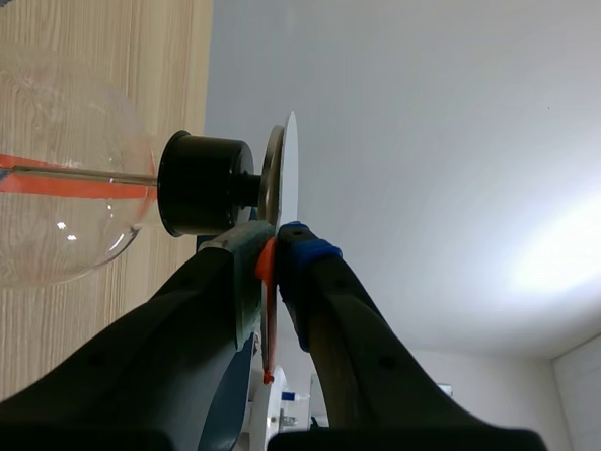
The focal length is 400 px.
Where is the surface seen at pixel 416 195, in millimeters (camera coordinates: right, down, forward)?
(397, -104, 1351)

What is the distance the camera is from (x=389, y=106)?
1061 millimetres

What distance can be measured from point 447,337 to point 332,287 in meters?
2.638

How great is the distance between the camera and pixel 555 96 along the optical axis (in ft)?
3.274

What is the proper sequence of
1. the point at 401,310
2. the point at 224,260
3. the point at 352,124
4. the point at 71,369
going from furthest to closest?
the point at 401,310, the point at 352,124, the point at 224,260, the point at 71,369

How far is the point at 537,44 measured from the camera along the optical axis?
2.920ft

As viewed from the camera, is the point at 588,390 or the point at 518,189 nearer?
the point at 518,189

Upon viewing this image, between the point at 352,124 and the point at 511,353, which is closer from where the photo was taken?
the point at 352,124

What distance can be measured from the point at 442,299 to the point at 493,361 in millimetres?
963

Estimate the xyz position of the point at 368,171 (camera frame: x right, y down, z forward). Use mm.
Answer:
(219, -173, 1276)

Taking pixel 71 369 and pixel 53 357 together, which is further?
pixel 53 357

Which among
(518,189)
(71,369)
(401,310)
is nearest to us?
(71,369)

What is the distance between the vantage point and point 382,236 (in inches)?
61.96

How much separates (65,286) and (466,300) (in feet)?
6.760

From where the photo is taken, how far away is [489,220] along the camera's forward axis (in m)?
1.443

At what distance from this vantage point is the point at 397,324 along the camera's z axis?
239.0 centimetres

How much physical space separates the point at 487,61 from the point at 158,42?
0.839m

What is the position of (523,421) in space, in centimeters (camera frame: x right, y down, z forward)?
(140.5, 123.4, 241.6)

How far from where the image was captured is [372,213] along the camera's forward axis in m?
1.456

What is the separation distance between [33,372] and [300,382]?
253.0 cm

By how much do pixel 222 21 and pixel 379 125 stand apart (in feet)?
1.606

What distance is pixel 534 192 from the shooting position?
129.7 cm

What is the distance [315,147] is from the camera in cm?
120.9
